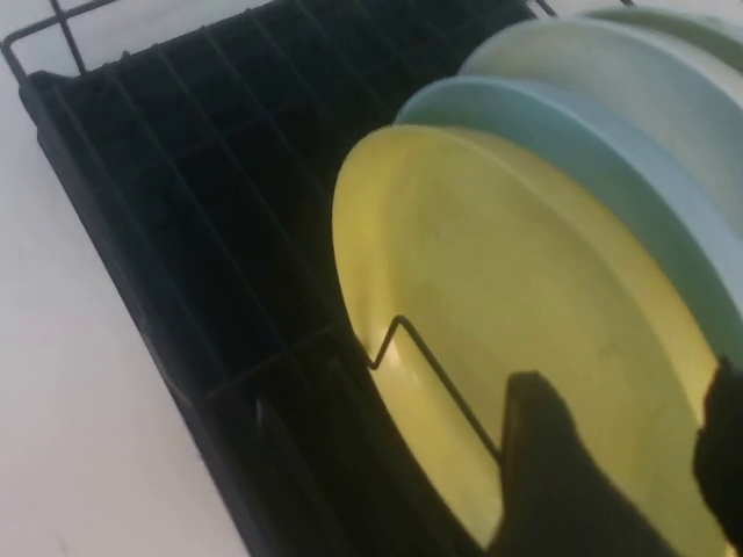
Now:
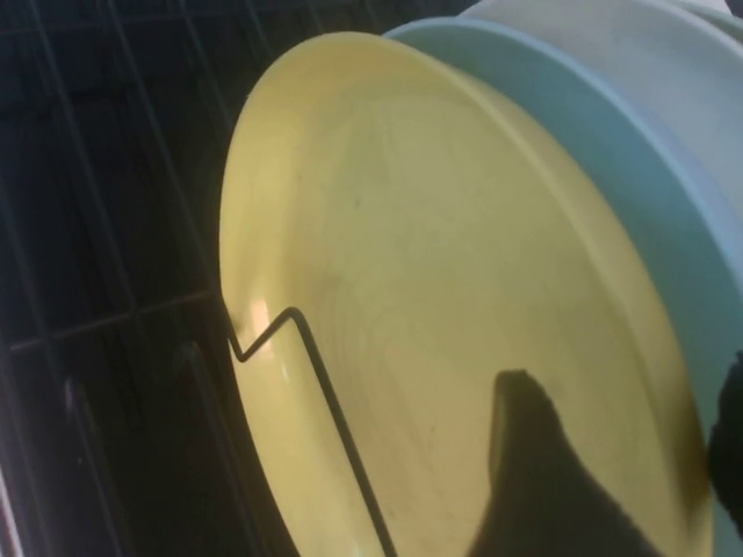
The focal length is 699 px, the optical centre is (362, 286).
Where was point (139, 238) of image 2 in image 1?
[274, 299]
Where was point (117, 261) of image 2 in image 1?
[262, 320]
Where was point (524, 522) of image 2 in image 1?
on the gripper
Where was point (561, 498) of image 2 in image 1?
on the gripper
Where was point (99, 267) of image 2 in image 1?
[250, 328]
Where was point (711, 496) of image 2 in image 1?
on the gripper
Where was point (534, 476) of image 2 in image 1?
on the gripper
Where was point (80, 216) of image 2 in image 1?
[228, 293]
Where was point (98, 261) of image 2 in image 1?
[248, 324]
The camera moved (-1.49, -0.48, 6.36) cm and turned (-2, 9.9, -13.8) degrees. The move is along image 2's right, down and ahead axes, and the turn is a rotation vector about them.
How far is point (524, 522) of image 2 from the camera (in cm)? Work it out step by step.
Same point in image 1: it moves with the camera, so can't triangulate
Depth by eye: about 7.1 cm
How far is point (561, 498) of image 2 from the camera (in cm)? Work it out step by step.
Same point in image 1: it moves with the camera, so can't triangulate
Depth by eye: about 7.5 cm
